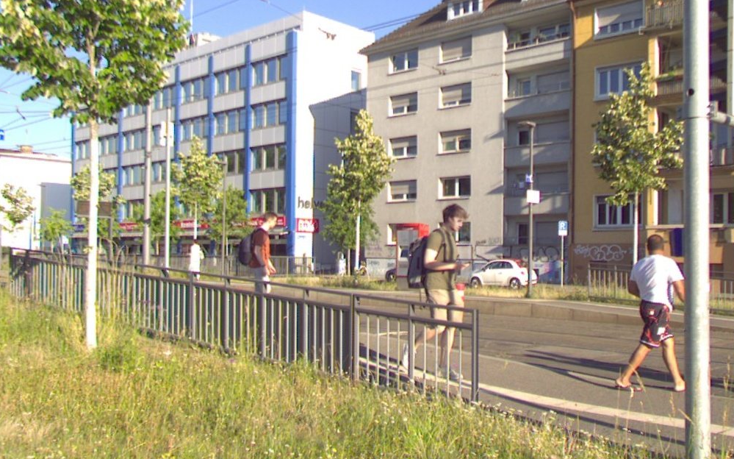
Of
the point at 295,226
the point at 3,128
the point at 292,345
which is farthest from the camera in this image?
the point at 295,226

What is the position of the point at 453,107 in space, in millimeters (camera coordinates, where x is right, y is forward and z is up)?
(5342, 45106, 7254)

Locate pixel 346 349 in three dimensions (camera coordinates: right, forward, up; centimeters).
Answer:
(-20, 706, -112)

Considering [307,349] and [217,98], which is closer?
[307,349]

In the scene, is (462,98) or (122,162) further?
(122,162)

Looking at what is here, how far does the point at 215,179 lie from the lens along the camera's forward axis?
107 feet

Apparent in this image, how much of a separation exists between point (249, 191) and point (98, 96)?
166ft

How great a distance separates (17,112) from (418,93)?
24.2m

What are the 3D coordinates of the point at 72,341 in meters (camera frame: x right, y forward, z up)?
(-3.30, 8.26, -1.23)

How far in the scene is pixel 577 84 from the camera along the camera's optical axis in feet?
129

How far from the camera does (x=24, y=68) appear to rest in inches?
286

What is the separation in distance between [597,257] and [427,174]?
12.4m

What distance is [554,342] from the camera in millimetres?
11838

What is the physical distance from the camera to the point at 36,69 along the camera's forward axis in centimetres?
749

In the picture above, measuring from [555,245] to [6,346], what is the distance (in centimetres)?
3651

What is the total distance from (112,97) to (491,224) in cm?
3608

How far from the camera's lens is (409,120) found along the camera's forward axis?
47.3 m

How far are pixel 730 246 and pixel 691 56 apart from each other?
2972cm

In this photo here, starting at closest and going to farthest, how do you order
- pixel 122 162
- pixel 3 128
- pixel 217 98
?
pixel 3 128, pixel 217 98, pixel 122 162

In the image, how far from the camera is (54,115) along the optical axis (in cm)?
785

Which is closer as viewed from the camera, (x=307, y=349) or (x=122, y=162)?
(x=307, y=349)

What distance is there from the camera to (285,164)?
180 ft

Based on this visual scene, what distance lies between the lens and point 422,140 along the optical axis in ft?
152
